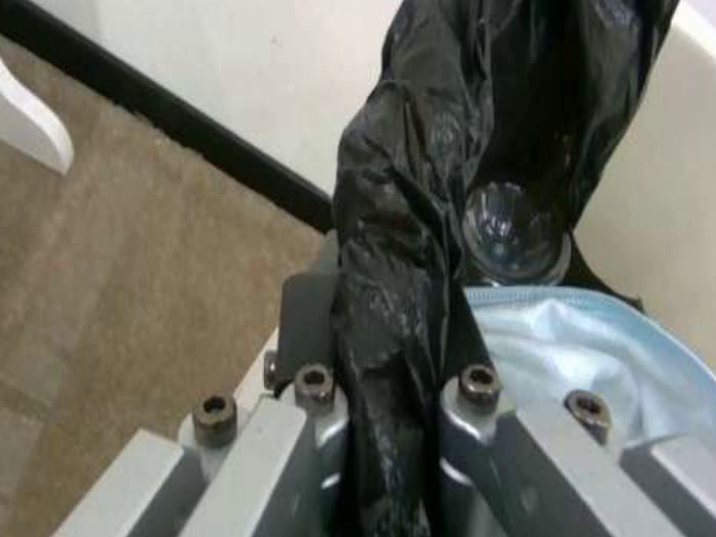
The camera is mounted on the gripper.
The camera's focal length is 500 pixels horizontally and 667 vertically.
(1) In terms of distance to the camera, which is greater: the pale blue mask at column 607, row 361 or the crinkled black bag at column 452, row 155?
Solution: pale blue mask
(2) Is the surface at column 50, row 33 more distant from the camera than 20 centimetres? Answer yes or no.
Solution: Yes
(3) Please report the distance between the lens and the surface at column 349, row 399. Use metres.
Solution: 0.092
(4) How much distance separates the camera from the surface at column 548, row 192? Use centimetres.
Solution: 16.1
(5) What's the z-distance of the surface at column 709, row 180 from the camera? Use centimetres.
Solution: 21.4
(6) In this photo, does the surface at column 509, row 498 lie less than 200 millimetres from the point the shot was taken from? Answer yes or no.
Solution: Yes
